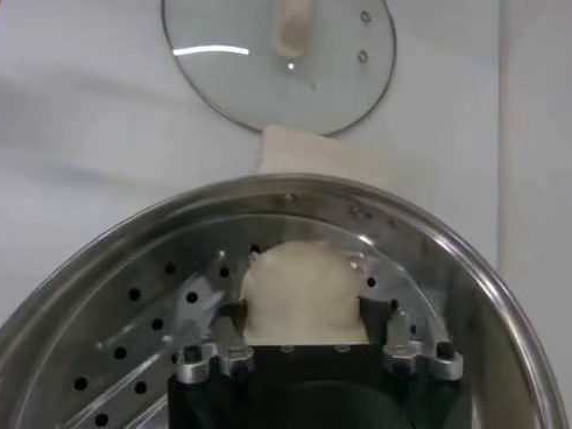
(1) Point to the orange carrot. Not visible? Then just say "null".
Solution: null
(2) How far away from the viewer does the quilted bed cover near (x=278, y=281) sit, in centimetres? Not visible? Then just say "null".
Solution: null
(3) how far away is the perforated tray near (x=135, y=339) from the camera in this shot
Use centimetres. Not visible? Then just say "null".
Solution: 23.0 cm
